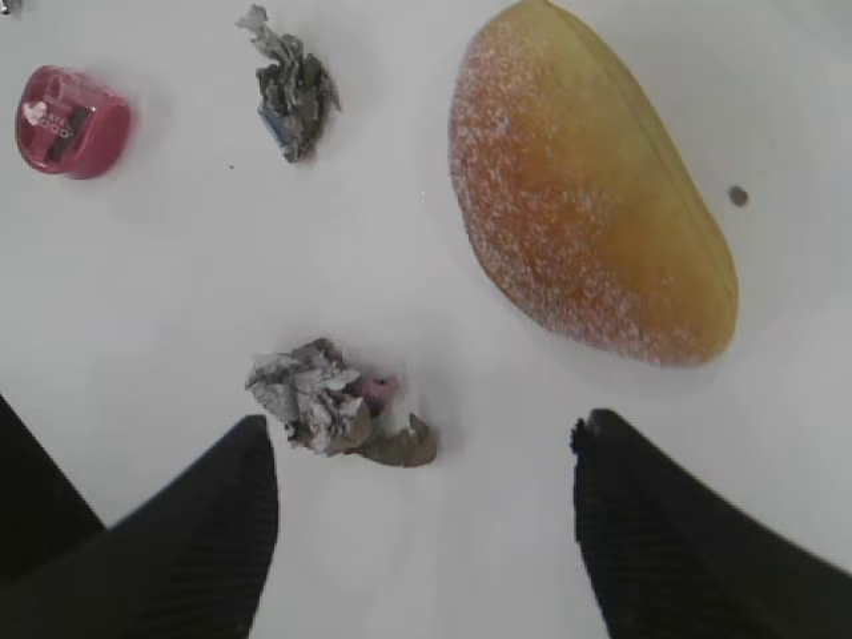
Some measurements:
Compared with the bread, the crumpled paper ball sits to the left in the photo.
The vertical direction in the picture that takes the crumpled paper ball to the bread is up.
